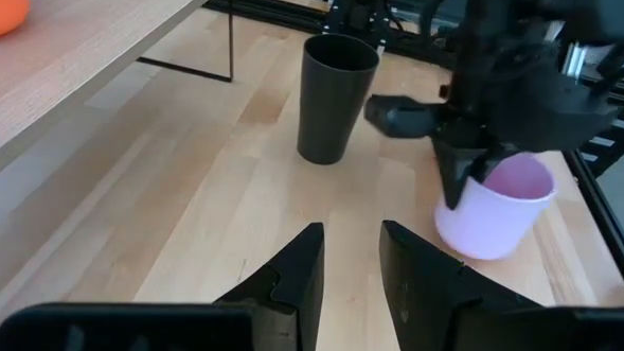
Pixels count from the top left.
Q: Quick one: pixel (94, 282) or the black cup seen at (335, 97), which is farther out from the camera?
A: black cup seen at (335, 97)
Q: Which is closer: pixel (536, 132), pixel (109, 220)?
A: pixel (536, 132)
Q: What depth does the camera see pixel (104, 46) at in mm? Leave out the unit.
A: 248
